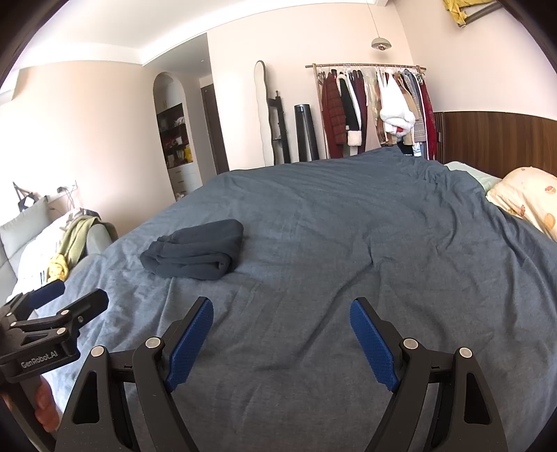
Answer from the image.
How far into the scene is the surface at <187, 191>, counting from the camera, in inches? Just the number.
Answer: 137.1
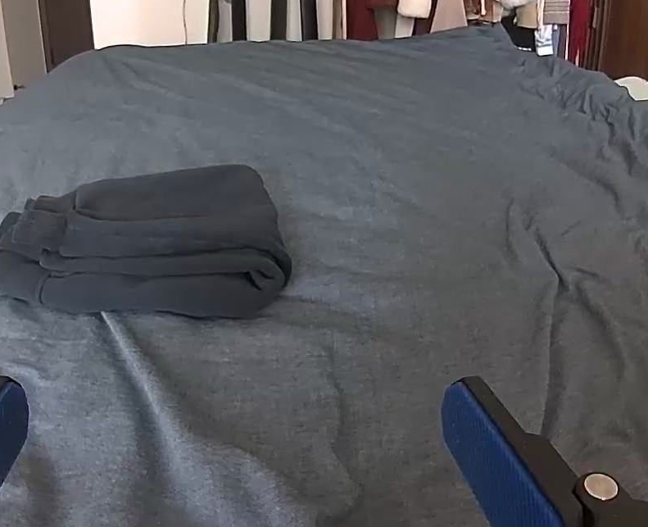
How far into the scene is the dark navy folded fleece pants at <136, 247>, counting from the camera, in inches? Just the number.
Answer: 16.3
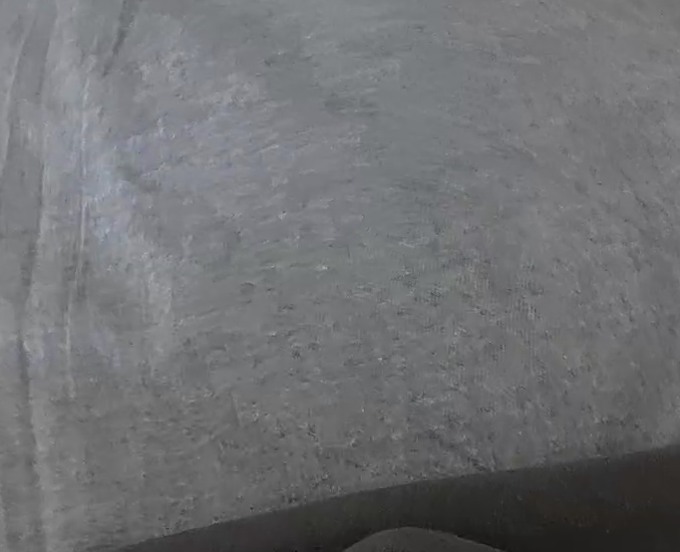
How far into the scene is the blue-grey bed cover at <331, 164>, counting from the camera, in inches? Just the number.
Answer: 6.9
